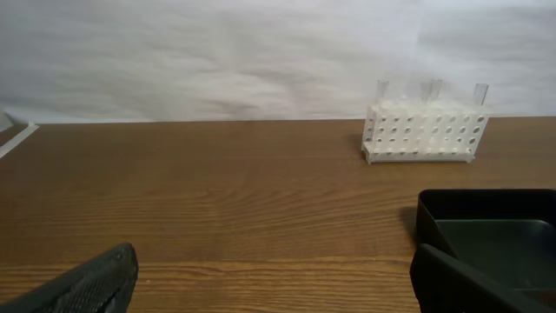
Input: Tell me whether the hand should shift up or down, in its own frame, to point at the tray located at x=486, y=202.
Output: Down.
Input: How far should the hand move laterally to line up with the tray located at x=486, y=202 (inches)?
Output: Right by 9.9 in.
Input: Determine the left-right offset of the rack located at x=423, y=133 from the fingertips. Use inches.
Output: Right by 9.4 in.
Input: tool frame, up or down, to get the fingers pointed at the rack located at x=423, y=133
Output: Down.
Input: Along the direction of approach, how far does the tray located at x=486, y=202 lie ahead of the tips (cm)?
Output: 21.3 cm.
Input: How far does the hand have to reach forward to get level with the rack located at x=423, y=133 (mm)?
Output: 366 mm.
